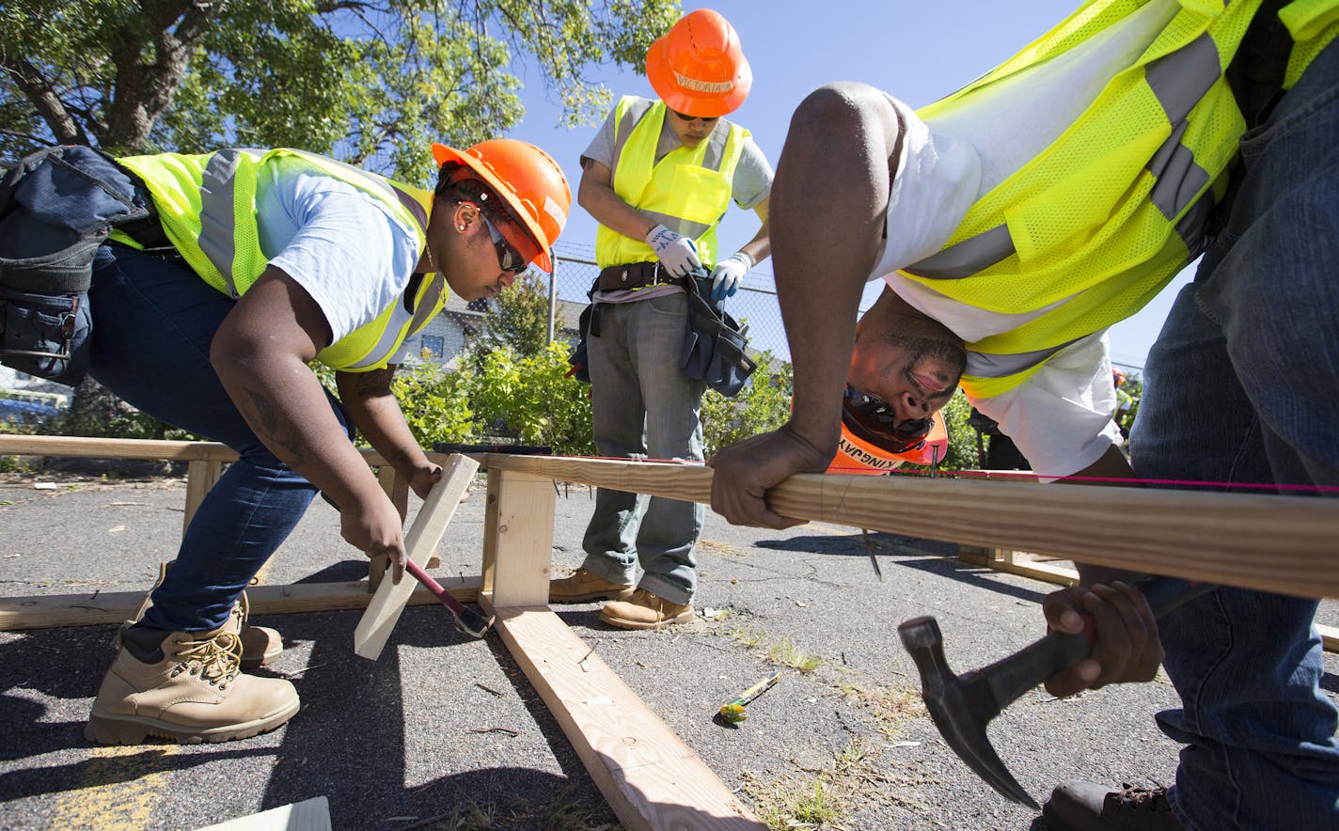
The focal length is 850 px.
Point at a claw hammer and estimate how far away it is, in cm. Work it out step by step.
Position in the image: (1007, 682)
Edges: (935, 719), (1213, 585)
Apparent size = √((1213 - 935)² + (719 - 585)²) = 309 px
Physical size ≈ 26.3 cm
Depth = focal length × physical size / apparent size = 850 × 26.3 / 309 = 72.3 cm
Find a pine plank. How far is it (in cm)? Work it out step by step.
Position in the image: (417, 553)
Edges: (359, 654), (466, 457)
Apparent size = √((466 - 359)² + (654 - 457)²) = 224 px
Physical size ≈ 36.3 cm
Depth = focal length × physical size / apparent size = 850 × 36.3 / 224 = 137.7 cm
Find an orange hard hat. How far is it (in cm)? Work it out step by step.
Position in the image: (518, 190)
Edges: (477, 145), (559, 233)
Apparent size = √((559 - 477)² + (233 - 145)²) = 120 px
Physical size ≈ 21.1 cm
Depth = focal length × physical size / apparent size = 850 × 21.1 / 120 = 149.5 cm
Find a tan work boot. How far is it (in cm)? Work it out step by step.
Position in the image: (183, 691)
Edges: (98, 691), (296, 691)
Apparent size = 296 - 98 = 198 px
Physical size ≈ 28.3 cm
Depth = focal length × physical size / apparent size = 850 × 28.3 / 198 = 121.5 cm
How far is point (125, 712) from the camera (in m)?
1.19
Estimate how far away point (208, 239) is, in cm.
124.4
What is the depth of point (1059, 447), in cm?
112.2
